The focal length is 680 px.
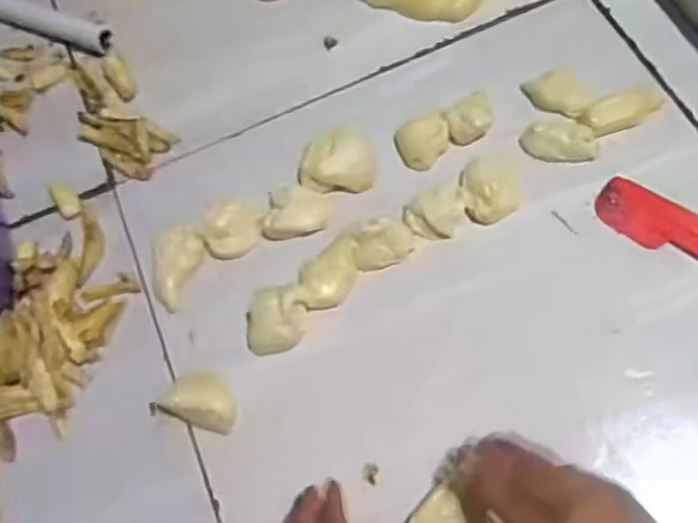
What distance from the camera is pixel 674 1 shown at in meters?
0.629

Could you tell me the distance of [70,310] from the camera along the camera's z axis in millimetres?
581

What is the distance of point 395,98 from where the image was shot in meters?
0.648

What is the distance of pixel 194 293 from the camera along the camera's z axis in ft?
1.926

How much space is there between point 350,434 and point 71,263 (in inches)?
11.22

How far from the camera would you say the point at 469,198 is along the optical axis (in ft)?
1.828

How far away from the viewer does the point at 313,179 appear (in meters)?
0.592

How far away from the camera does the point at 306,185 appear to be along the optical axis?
59.8 centimetres

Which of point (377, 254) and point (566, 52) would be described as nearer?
point (377, 254)

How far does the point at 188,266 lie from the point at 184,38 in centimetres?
39.7

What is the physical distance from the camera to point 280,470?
51.1 cm

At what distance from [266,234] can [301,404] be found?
15.5cm

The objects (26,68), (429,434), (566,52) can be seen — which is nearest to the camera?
(429,434)

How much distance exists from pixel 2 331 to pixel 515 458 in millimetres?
395

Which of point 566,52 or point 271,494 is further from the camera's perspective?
point 566,52

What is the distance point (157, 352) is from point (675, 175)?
460mm

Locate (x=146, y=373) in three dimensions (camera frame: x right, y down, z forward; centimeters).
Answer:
(-15.6, 8.8, 56.6)

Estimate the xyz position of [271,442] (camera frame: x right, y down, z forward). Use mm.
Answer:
(-54, 132, 515)

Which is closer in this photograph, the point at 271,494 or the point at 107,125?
the point at 271,494

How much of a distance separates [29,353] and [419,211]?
32.1 cm

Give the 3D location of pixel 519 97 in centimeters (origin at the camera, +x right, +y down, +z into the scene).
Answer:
(16.3, -15.6, 62.2)

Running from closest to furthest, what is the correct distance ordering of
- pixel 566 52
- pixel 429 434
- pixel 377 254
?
1. pixel 429 434
2. pixel 377 254
3. pixel 566 52

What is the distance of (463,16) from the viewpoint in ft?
2.174
